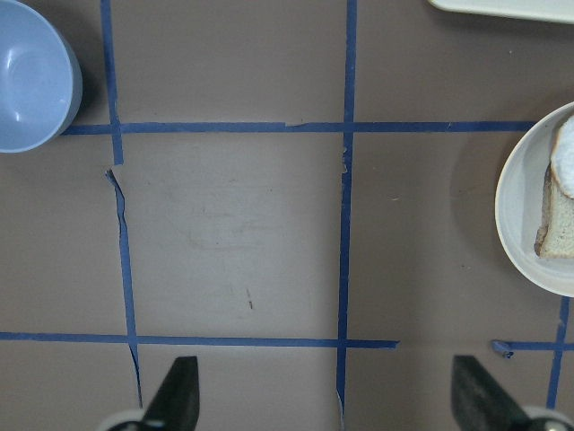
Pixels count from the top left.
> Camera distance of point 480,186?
43 cm
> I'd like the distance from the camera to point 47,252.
46 cm
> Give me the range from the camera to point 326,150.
43 cm
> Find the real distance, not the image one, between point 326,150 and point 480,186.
16 cm
